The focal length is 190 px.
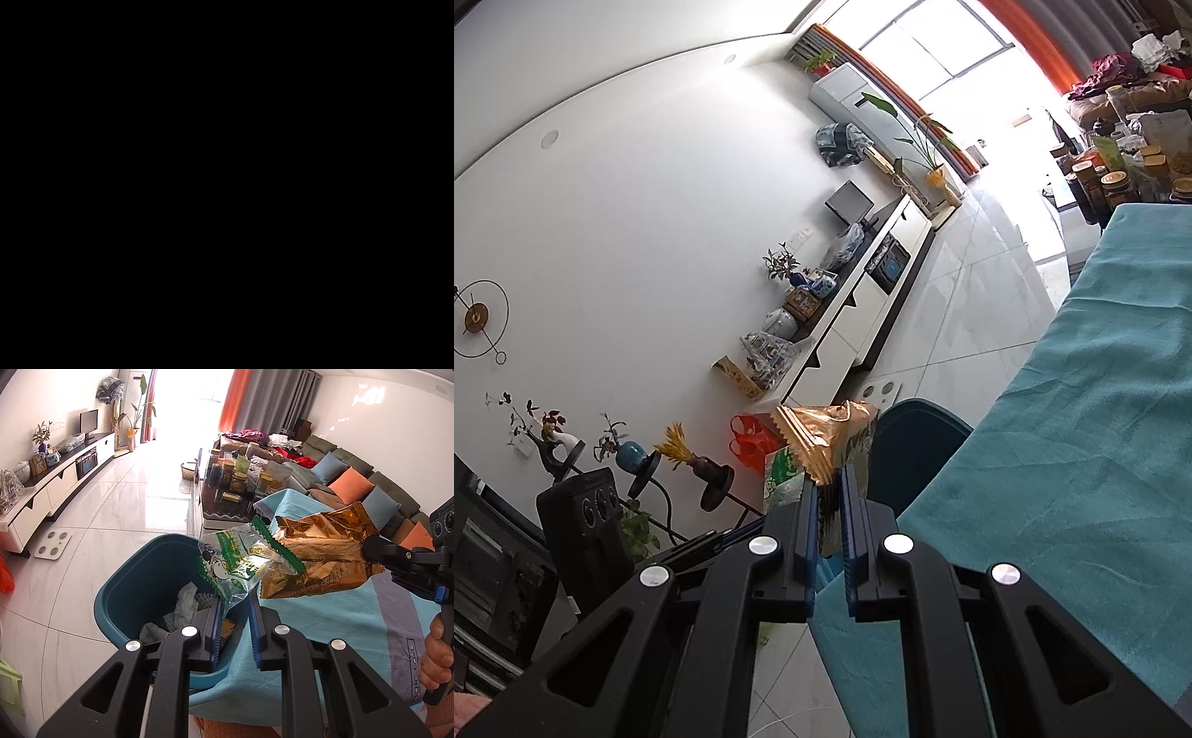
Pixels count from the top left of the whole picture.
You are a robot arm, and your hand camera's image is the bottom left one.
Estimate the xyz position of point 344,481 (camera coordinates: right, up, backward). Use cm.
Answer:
(124.8, 75.0, -157.3)

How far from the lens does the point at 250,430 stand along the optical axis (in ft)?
8.304

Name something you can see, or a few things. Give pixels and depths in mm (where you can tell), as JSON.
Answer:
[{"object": "gold foil bag", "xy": [320, 554]}, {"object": "green-and-clear snack wrapper", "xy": [232, 561]}, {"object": "teal cloth", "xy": [338, 625], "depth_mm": 188}, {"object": "floor scale", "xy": [53, 546]}, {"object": "white TV cabinet", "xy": [51, 488]}, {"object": "orange bag", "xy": [0, 570]}]

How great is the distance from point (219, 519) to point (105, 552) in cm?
79.1

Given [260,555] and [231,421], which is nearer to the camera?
[260,555]

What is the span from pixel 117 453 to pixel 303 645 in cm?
302.8

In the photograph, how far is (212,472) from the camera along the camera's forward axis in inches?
42.83

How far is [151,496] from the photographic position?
5.180ft

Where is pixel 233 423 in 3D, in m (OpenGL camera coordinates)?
(0.093, 2.392, -2.841)

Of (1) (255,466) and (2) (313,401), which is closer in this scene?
(1) (255,466)

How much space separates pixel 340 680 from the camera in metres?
0.043

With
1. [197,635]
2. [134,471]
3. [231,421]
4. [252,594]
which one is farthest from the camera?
[231,421]

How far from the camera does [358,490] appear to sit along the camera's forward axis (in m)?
1.423

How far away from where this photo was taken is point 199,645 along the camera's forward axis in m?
0.071

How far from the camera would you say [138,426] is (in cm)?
232.1

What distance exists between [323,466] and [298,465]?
13.39 inches

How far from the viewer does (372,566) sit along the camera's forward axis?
120 mm

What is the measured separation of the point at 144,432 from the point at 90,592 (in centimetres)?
307.9
